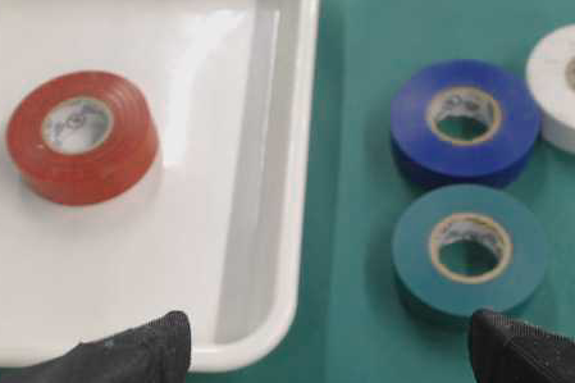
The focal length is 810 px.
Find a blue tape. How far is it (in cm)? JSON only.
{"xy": [429, 158], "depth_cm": 40.3}
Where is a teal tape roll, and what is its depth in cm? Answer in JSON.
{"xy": [452, 214], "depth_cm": 38.8}
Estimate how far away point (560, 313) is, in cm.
38.1
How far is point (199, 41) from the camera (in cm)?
47.3
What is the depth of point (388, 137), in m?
0.434
